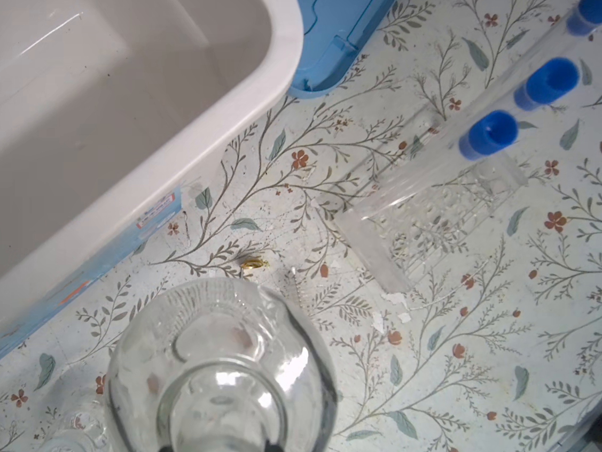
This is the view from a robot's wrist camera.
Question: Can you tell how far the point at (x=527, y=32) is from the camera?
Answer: Around 41.1 centimeters.

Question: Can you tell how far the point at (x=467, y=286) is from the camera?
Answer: Around 35.3 centimeters.

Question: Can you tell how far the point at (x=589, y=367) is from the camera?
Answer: Around 37.0 centimeters.

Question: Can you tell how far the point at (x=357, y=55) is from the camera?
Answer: Around 36.2 centimeters.

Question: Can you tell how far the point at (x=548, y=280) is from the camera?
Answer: Around 37.4 centimeters.

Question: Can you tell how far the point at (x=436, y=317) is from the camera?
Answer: Around 34.0 centimeters.

